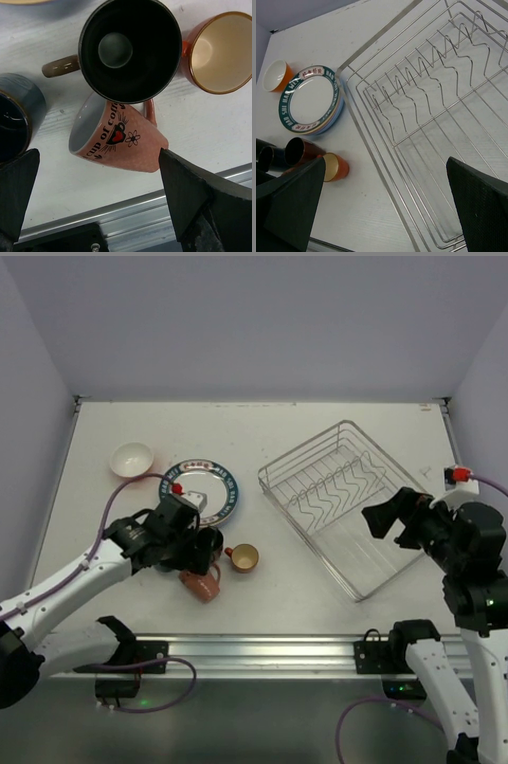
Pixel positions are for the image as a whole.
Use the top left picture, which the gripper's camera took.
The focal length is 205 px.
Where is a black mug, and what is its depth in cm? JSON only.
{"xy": [130, 50], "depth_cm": 20.7}
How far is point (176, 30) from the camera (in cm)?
12.9
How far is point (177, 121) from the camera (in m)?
0.245
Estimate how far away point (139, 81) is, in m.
0.170
